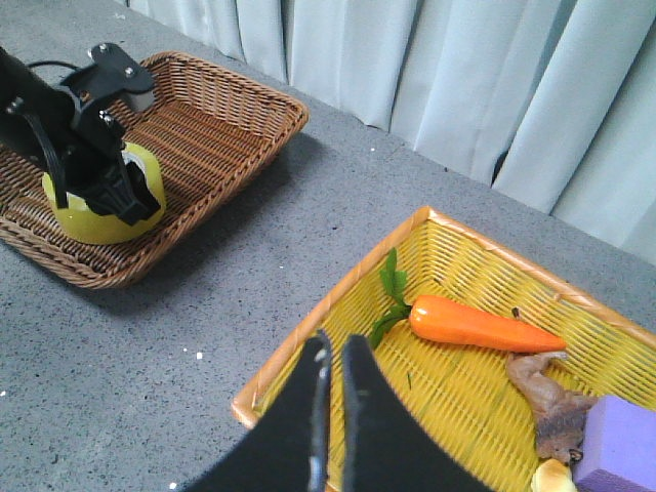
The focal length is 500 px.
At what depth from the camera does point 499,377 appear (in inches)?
18.00

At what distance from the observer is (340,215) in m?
0.589

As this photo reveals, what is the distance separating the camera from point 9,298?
1.561ft

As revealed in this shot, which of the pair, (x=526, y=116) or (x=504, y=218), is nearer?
(x=526, y=116)

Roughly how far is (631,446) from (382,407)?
1.232ft

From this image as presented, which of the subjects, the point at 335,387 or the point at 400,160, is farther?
the point at 400,160

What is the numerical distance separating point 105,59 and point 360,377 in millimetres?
390

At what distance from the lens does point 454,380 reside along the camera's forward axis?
1.478ft

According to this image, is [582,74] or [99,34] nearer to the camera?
[582,74]

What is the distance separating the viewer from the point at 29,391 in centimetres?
42.0

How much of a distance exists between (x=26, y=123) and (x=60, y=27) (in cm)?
58.3

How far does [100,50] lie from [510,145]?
438 mm

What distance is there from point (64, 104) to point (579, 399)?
46.4 centimetres

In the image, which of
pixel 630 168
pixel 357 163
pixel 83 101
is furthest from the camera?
pixel 357 163

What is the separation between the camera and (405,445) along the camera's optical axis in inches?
2.80

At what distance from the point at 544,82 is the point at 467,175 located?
0.162 metres

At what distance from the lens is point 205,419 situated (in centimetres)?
41.7

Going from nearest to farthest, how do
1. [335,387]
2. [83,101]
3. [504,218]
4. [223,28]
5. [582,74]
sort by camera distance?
[335,387] < [83,101] < [582,74] < [504,218] < [223,28]

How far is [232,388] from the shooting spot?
0.436 meters

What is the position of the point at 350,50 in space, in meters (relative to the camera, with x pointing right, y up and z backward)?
(0.023, 0.237, -0.647)

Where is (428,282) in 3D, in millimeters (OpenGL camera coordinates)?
(100, -48, -515)

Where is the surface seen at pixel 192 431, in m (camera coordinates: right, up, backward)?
(-0.113, -0.159, -0.410)

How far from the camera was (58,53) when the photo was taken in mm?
766
